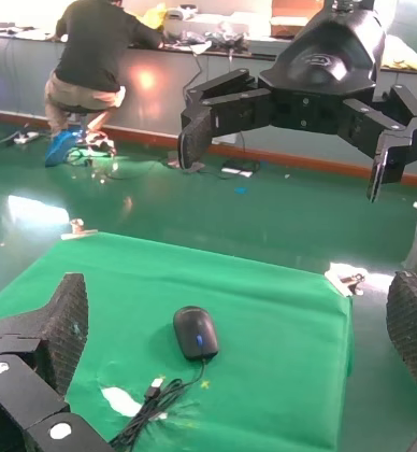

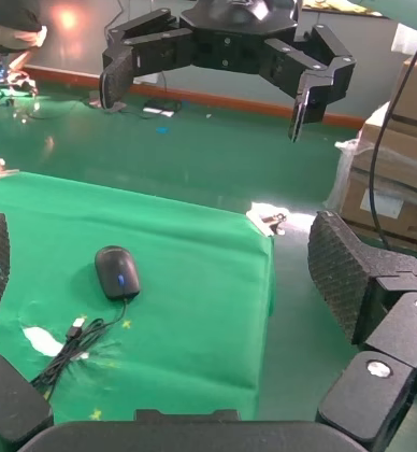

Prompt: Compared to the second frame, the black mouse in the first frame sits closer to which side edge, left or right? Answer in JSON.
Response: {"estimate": "right"}

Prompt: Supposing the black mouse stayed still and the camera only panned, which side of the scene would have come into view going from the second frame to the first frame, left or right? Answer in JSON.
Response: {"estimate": "left"}

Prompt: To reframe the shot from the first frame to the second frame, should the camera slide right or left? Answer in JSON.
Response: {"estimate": "right"}

